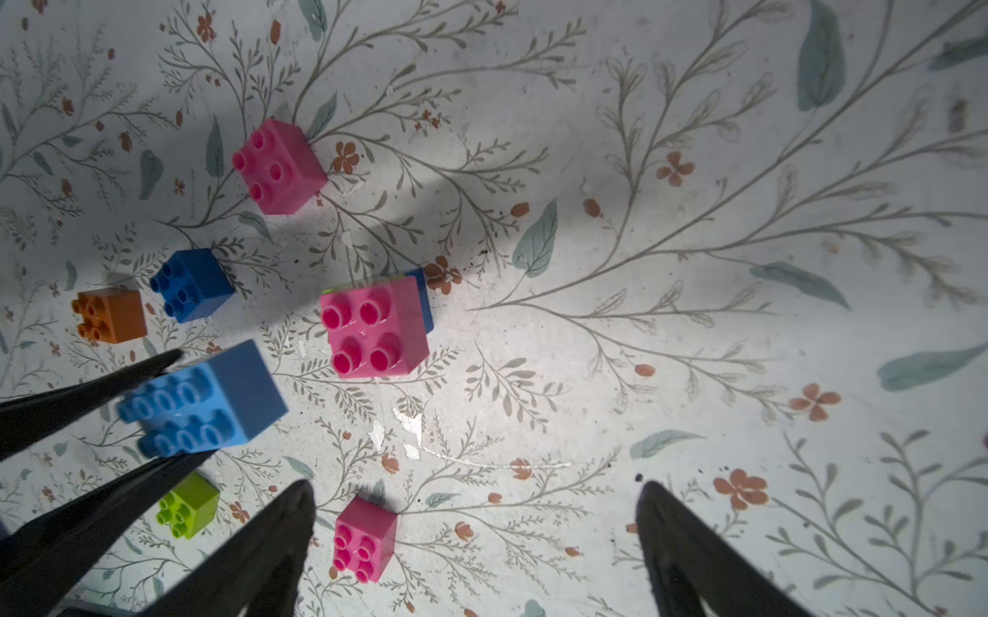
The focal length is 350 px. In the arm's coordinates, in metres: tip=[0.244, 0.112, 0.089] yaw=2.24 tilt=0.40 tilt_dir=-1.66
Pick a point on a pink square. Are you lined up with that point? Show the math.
Pink square: pixel (372, 318)
Going straight down, the gripper lands at: (531, 379)
Offset right in the image ≈ -0.048 m
Offset up in the image ≈ 0.039 m
Image right, in the arm's axes = (cos(yaw), sin(yaw)) = (cos(2.24), sin(2.24)) = (-0.620, 0.784)
Image up, in the arm's axes = (-sin(yaw), cos(yaw)) = (-0.784, -0.620)
Move = offset right · image right + offset up · image up = -0.048 · (-0.620, 0.784) + 0.039 · (-0.784, -0.620) = (-0.001, -0.062) m
Goal = tip + move = (0.244, 0.112) + (-0.001, -0.062) = (0.243, 0.050) m
Distance to move = √((-0.001)² + (-0.062)²) = 0.062 m
Lined up (within 0.02 m)? 0.062 ≥ 0.02, so no
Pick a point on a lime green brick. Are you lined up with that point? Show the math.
Lime green brick: pixel (187, 512)
Going straight down, the gripper lands at: (531, 379)
Offset right in the image ≈ -0.247 m
Offset up in the image ≈ -0.123 m
Image right, in the arm's axes = (cos(yaw), sin(yaw)) = (cos(2.24), sin(2.24)) = (-0.620, 0.784)
Image up, in the arm's axes = (-sin(yaw), cos(yaw)) = (-0.784, -0.620)
Move = offset right · image right + offset up · image up = -0.247 · (-0.620, 0.784) + (-0.123) · (-0.784, -0.620) = (0.250, -0.117) m
Goal = tip + move = (0.244, 0.112) + (0.250, -0.117) = (0.494, -0.005) m
Distance to move = √(0.250² + (-0.117)²) = 0.276 m
Lined up (within 0.02 m)? 0.276 ≥ 0.02, so no
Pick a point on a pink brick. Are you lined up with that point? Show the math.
Pink brick: pixel (279, 168)
Going straight down, the gripper lands at: (531, 379)
Offset right in the image ≈ -0.122 m
Offset up in the image ≈ 0.095 m
Image right, in the arm's axes = (cos(yaw), sin(yaw)) = (cos(2.24), sin(2.24)) = (-0.620, 0.784)
Image up, in the arm's axes = (-sin(yaw), cos(yaw)) = (-0.784, -0.620)
Move = offset right · image right + offset up · image up = -0.122 · (-0.620, 0.784) + 0.095 · (-0.784, -0.620) = (0.001, -0.155) m
Goal = tip + move = (0.244, 0.112) + (0.001, -0.155) = (0.245, -0.043) m
Distance to move = √(0.001² + (-0.155)²) = 0.155 m
Lined up (within 0.02 m)? 0.155 ≥ 0.02, so no
